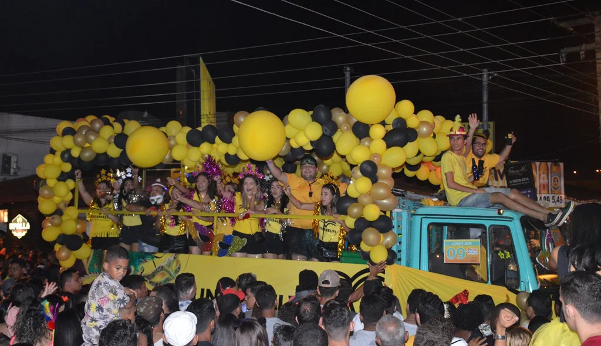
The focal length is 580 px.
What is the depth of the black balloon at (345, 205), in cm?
803.9
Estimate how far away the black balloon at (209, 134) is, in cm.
937.5
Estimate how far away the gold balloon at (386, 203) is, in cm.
770.3
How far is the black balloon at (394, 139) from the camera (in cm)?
782.8
